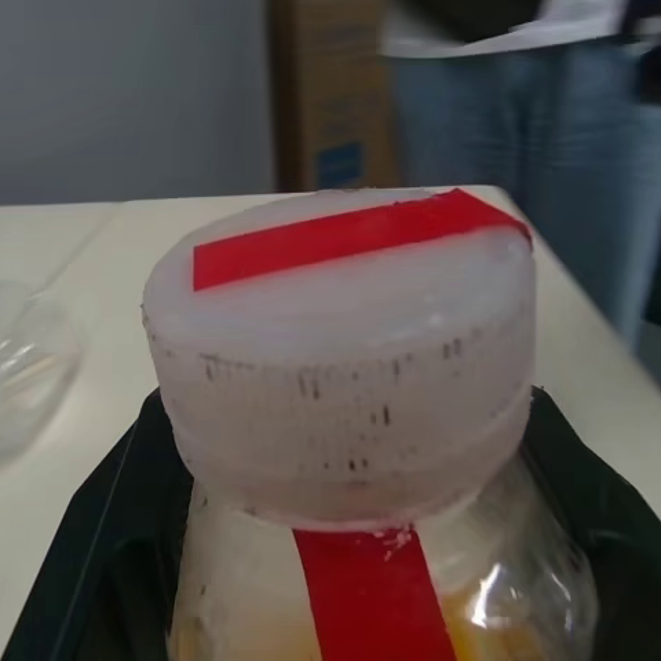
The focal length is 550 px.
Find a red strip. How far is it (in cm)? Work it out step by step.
Location: (346, 237)
Endpoints: (193, 258), (511, 215)
Size in the image = √((511 - 193)² + (258 - 215)²) = 321 px
True size ≈ 3.8 cm
Depth = focal length · true size / size in the image = 550 · 3.8 / 321 = 6.5 cm
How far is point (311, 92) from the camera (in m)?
0.863
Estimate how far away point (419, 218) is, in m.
0.063
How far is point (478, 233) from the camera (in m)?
0.060
